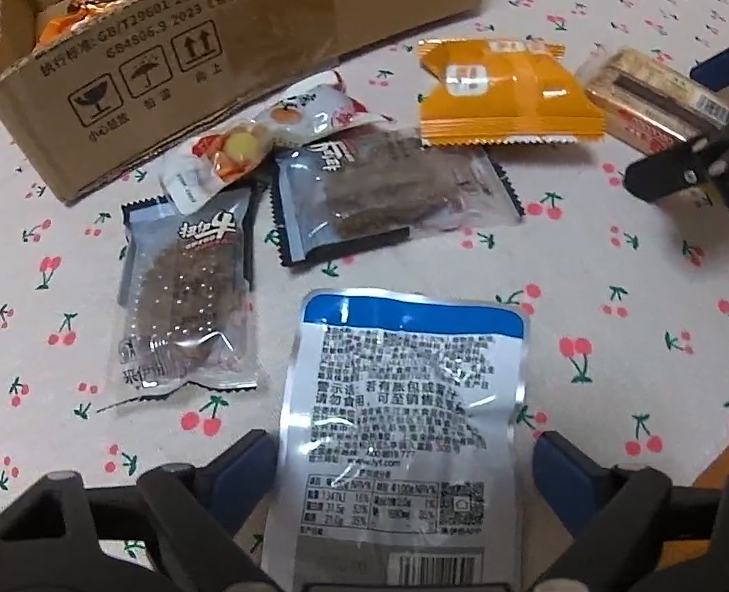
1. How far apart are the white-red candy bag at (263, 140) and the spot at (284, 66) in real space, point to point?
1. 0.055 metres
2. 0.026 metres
1
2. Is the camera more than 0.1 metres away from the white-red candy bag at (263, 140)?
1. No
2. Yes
2
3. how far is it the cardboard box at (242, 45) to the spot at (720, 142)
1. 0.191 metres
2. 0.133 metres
1
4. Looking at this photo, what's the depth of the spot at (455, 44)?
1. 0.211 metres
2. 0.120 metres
1
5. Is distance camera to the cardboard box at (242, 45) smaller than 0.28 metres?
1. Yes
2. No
1
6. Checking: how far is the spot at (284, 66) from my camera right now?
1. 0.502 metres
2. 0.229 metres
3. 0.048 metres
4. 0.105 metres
2
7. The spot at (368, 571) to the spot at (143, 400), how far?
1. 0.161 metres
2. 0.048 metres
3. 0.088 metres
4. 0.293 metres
3
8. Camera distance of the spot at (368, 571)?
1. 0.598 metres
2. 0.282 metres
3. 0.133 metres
3
